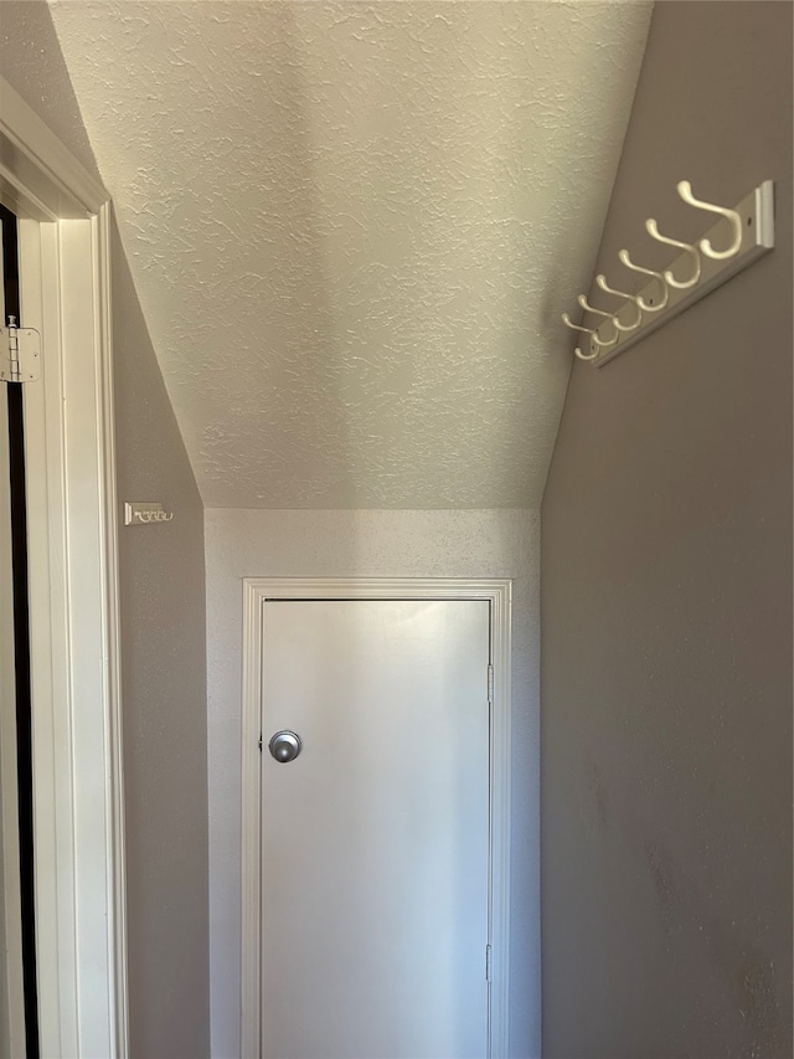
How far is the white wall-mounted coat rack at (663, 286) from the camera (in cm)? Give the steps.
Opposite edges: (564, 325), (773, 182)
Real size ≈ 29.5 cm
Size in pixels = sqrt((773 - 564)^2 + (325 - 182)^2) = 253 px
Focal length ≈ 620 px
Distance from the camera = focal length * real size / size in pixels = 620 * 29.5 / 253 = 72.3 cm
